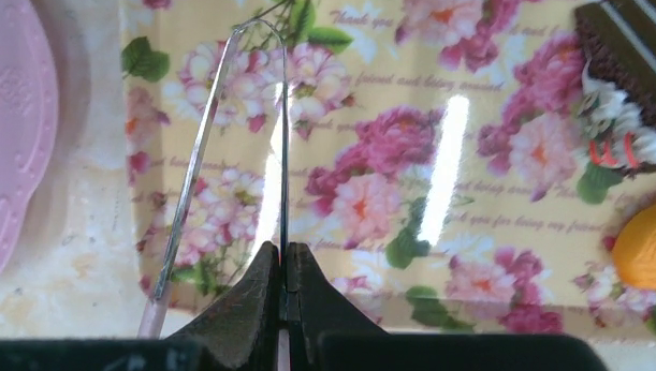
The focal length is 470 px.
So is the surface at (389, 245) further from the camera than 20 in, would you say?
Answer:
No
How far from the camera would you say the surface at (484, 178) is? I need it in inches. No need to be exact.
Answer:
8 in
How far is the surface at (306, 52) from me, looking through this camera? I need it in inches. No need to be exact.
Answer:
8 in
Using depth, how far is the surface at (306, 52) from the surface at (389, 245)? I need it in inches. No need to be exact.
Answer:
4 in
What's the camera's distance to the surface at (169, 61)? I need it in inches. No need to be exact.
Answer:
8 in
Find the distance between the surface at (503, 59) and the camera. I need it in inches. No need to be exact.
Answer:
8 in
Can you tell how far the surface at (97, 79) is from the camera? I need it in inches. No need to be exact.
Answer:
8 in
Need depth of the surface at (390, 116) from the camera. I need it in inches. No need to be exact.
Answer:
8 in
